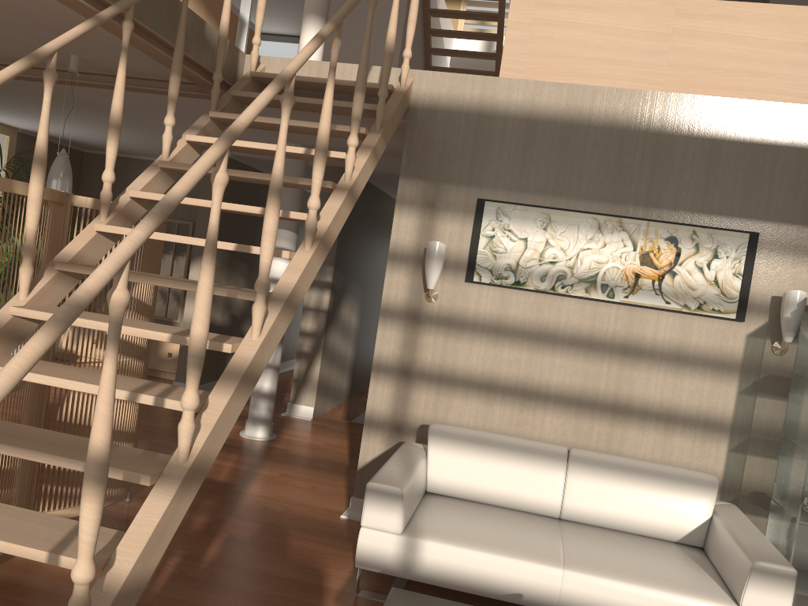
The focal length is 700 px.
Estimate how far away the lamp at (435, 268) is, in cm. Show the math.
Opposite edges: (436, 241), (429, 302)
True size ≈ 35.6 cm
Apparent size = √((436 − 429)² + (302 − 241)²) = 61 px
Distance = focal length × true size / apparent size = 700 × 35.6 / 61 = 408.5 cm
